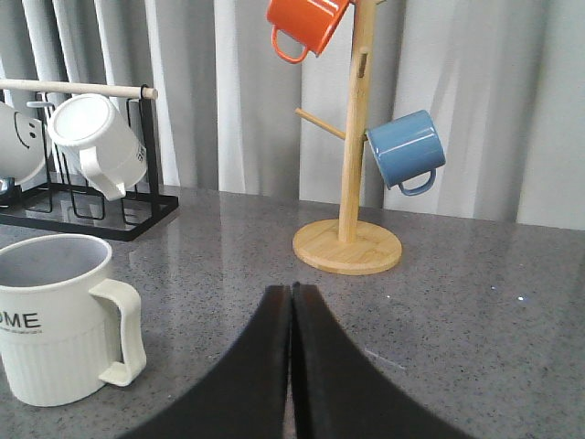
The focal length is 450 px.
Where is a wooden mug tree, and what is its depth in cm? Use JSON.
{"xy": [344, 246], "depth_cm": 53.6}
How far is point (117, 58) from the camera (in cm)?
70.3
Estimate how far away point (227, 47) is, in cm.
64.2
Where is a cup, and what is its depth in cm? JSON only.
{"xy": [61, 333], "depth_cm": 29.8}
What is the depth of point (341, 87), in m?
0.626
